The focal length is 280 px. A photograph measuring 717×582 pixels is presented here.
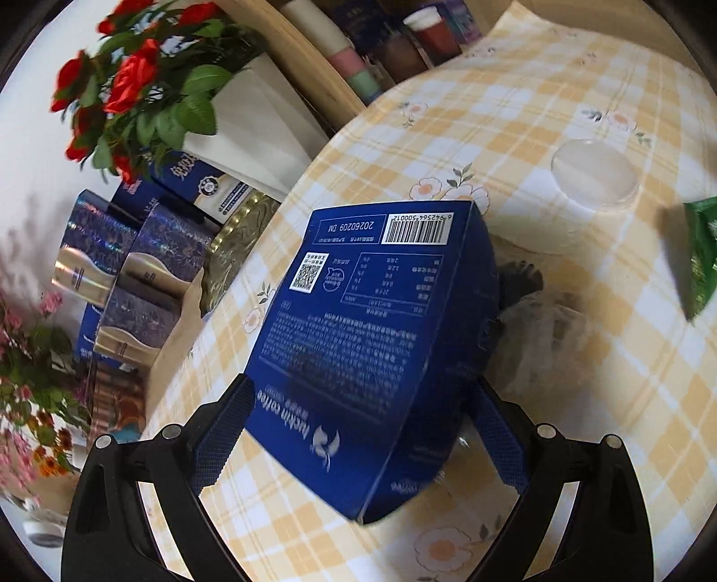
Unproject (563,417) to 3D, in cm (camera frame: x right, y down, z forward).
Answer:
(9.2, 5.4, 8.9)

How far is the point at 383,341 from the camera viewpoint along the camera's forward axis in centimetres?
10.9

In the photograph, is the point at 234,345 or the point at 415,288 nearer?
the point at 415,288

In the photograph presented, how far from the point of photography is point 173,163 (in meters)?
0.405

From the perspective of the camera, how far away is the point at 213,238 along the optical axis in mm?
512

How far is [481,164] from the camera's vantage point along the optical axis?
6.92 inches

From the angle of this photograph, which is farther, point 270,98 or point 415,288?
point 270,98

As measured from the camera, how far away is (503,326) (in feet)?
0.412

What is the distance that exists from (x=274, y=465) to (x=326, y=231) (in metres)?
0.169

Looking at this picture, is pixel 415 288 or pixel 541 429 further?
pixel 415 288

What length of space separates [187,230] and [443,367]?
53.6cm

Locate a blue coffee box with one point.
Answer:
(377, 340)

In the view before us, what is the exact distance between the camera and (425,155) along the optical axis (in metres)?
0.217

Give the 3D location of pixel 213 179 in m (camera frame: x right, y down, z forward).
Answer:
(-0.294, -0.243, 0.473)

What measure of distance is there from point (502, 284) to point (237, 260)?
1.273 feet

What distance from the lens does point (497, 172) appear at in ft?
0.541

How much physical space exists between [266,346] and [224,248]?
39.0 centimetres

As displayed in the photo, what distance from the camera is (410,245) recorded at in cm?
12.4
